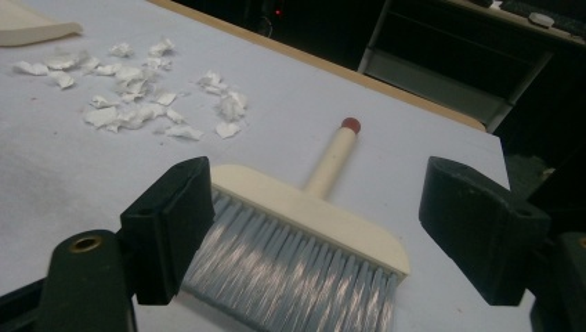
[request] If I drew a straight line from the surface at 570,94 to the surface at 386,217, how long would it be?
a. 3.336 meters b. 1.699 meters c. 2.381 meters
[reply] b
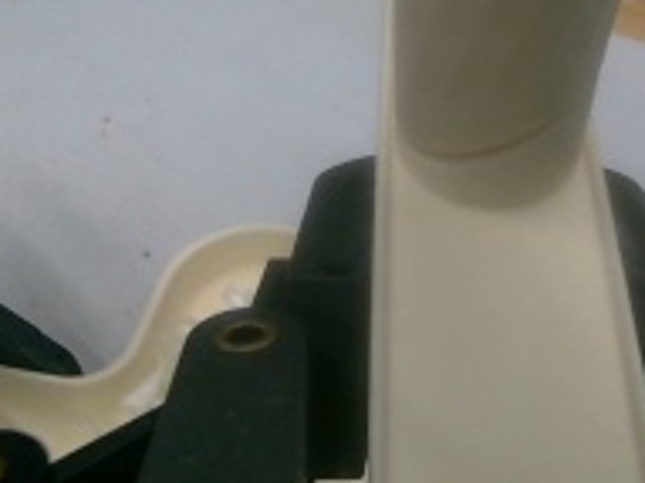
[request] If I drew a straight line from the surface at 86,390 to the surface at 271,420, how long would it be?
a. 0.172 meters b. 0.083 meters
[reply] a
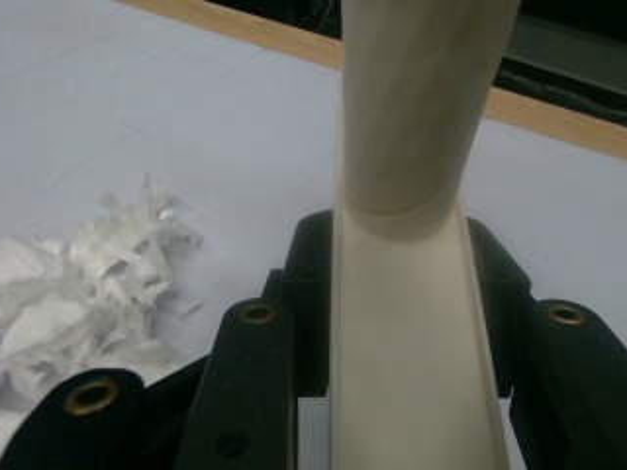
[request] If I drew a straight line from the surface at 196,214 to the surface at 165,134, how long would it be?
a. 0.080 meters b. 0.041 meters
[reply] a
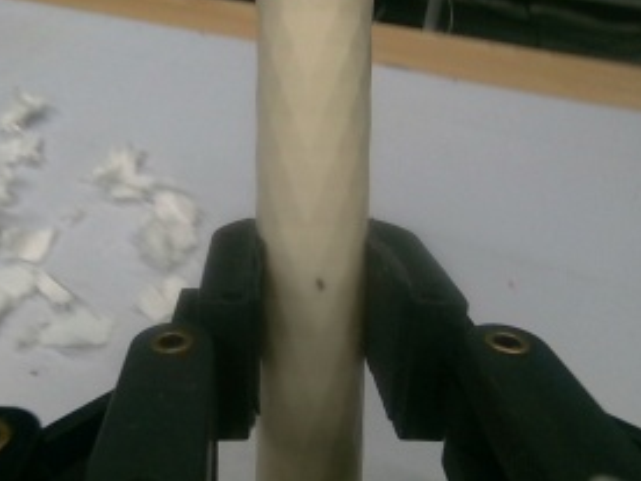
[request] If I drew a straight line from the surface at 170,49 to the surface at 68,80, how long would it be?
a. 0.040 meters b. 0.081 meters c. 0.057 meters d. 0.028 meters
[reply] b
